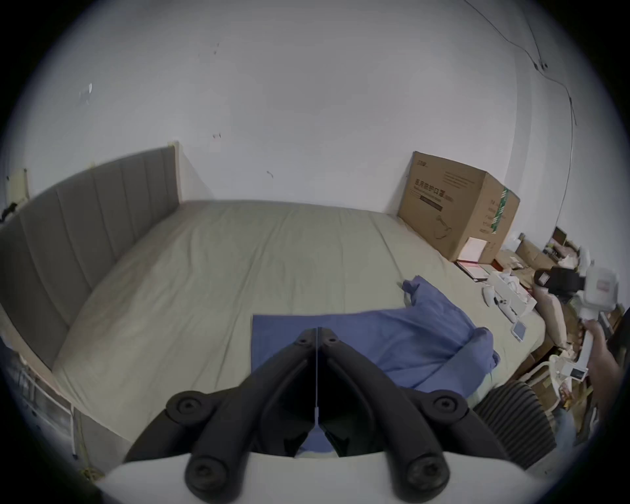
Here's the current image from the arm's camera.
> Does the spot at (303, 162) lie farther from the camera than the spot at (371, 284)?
yes
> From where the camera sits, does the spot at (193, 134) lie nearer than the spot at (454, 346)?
no
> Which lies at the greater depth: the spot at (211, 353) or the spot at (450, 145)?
spot at (450, 145)
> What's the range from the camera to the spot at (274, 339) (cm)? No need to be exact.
36
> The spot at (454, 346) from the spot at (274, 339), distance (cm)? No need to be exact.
44
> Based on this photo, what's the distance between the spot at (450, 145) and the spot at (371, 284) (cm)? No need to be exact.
135
